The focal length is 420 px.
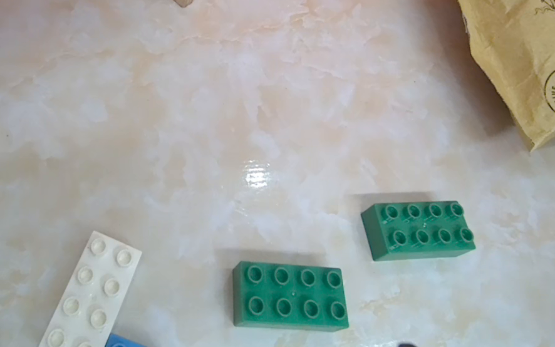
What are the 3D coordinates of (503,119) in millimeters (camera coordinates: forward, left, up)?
(404, -187, 46)

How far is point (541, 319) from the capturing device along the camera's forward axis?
33.2 centimetres

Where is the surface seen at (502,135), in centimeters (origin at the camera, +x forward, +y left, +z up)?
(39.5, -18.1, 3.2)

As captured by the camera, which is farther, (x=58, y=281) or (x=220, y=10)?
(x=220, y=10)

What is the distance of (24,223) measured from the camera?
0.24 metres

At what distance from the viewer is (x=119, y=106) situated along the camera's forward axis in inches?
11.46

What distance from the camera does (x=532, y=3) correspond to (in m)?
0.37

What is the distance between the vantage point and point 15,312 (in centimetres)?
22.2

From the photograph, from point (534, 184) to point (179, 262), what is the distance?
288 millimetres

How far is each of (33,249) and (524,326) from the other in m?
0.32

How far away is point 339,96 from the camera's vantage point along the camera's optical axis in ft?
1.18

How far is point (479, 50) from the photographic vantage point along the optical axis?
374mm

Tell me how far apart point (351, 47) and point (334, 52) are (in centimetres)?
1.8

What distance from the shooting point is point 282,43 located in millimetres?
365

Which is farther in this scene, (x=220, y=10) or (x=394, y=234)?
(x=220, y=10)

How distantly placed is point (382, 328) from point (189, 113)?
7.25 inches

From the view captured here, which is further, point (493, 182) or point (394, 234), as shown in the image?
point (493, 182)

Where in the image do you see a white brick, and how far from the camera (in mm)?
(90, 302), 219 mm
